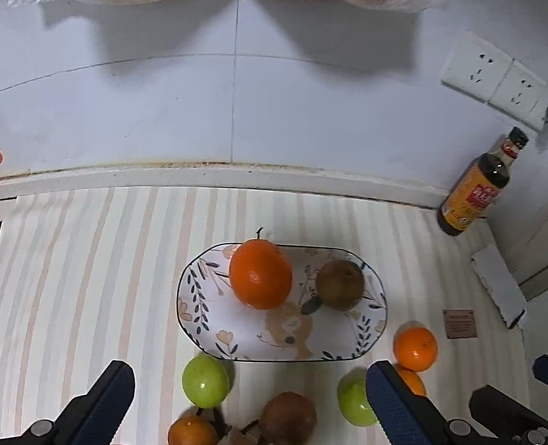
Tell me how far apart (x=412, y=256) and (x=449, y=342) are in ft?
0.51

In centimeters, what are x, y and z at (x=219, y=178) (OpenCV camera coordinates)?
(-8.7, -7.2, 48.7)

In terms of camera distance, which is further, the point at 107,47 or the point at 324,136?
the point at 324,136

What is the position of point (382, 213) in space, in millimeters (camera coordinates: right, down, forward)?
(191, -21, 521)

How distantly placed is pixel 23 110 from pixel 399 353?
639mm

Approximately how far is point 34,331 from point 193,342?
9.77 inches

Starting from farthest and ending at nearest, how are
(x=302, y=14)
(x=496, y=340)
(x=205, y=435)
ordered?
(x=496, y=340) > (x=302, y=14) > (x=205, y=435)

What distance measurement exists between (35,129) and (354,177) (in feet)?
1.71

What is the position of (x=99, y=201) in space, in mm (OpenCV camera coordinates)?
(-292, -46, 460)

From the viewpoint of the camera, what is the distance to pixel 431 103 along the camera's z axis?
374mm

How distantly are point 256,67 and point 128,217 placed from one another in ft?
0.97

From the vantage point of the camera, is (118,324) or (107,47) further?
(118,324)

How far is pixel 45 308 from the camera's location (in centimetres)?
34.4

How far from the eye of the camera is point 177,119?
399 mm

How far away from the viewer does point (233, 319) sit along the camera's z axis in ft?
1.23

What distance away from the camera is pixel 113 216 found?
44.7cm

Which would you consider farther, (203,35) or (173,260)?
(173,260)

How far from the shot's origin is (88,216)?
17.40 inches

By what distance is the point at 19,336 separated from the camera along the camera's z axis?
1.018 feet

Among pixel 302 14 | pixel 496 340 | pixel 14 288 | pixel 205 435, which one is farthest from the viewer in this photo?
pixel 496 340

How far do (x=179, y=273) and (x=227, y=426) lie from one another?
0.21 m

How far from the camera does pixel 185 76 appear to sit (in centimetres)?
34.2

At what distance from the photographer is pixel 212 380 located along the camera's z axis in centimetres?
29.2
